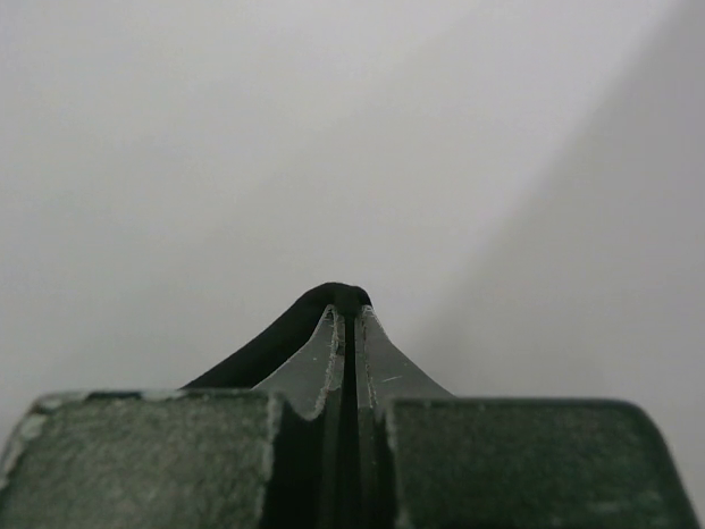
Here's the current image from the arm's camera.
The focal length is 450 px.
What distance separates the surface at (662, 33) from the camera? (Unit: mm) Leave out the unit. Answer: 343
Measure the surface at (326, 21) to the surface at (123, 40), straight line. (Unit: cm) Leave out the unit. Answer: 17
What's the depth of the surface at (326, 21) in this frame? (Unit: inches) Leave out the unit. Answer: 14
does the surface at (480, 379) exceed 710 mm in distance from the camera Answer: Nope.
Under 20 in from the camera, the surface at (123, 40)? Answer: Yep.
